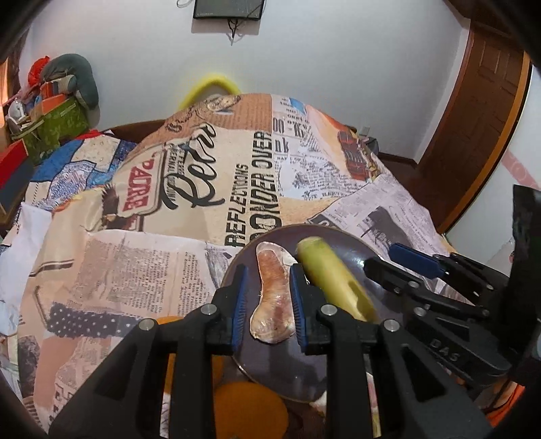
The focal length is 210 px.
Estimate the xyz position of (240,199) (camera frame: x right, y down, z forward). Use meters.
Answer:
(-0.043, -0.026, 0.288)

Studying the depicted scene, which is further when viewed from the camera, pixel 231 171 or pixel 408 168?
pixel 408 168

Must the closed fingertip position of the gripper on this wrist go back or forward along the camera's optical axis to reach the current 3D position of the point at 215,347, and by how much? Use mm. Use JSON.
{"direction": "back", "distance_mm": 69}

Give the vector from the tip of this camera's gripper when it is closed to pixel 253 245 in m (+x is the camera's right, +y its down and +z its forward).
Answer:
(-0.018, -0.006, 0.088)

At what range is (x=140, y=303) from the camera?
154 millimetres

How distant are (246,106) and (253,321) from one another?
1.677ft

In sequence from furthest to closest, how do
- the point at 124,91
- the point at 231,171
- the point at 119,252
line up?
the point at 124,91 > the point at 231,171 > the point at 119,252

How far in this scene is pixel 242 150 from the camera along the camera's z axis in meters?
0.415

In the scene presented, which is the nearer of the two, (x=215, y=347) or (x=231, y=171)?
(x=215, y=347)

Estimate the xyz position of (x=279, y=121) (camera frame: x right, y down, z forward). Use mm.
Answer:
(20, -249, 497)

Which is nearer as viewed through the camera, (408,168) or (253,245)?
(253,245)

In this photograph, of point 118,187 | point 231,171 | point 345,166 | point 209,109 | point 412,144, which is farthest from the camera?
point 412,144

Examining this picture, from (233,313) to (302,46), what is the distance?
149.8 cm

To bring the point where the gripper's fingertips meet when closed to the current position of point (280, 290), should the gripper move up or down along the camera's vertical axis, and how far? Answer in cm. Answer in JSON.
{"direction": "down", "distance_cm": 3.1}

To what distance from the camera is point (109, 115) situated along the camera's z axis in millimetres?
1020

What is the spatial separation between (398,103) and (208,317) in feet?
6.731

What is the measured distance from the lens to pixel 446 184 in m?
1.494

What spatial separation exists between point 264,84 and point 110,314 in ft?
4.752

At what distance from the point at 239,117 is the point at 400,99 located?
5.593 ft

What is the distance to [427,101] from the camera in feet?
4.468

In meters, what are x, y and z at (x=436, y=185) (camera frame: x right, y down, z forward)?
(1.697, -0.338, 1.624)

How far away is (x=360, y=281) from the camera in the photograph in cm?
20.9

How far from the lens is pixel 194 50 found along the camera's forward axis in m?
0.903

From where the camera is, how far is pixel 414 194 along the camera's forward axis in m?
1.587

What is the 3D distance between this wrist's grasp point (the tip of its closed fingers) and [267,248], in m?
0.082

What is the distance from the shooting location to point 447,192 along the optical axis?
1.486m

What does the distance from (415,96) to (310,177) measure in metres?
1.894
